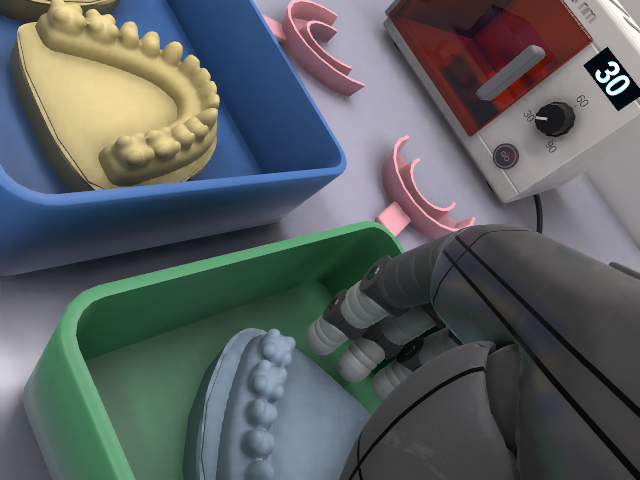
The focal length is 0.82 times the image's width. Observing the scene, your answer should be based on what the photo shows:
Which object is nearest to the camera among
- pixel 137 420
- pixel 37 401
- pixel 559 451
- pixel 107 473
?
pixel 559 451

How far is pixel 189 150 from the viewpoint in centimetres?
17.5

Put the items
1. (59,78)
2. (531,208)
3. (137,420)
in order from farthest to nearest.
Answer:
(531,208) → (59,78) → (137,420)

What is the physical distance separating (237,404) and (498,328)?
0.267 ft

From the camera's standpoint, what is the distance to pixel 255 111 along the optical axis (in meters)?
0.22

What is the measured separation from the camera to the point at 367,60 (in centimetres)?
36.8

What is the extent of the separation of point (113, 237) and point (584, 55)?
30.6 centimetres

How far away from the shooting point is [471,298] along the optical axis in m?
0.09

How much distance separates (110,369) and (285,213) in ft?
0.30

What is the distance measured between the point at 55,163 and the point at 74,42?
41 mm

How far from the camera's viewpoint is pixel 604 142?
0.35 m

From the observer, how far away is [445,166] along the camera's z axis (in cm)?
35.9

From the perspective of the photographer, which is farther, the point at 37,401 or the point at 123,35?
the point at 123,35

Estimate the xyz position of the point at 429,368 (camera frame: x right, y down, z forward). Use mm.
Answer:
(17, 20, 80)

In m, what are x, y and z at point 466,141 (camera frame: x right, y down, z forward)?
(0.106, -0.071, 0.382)

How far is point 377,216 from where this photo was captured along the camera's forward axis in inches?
10.47

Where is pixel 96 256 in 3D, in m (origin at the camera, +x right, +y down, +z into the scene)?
(-0.066, 0.005, 0.157)

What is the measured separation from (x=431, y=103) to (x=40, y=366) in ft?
1.15

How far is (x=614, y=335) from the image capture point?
62mm

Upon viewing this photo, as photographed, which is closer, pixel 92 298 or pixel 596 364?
pixel 596 364

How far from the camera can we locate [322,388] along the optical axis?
0.17m

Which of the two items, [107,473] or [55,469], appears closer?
[107,473]

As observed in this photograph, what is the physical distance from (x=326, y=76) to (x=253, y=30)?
0.291 feet
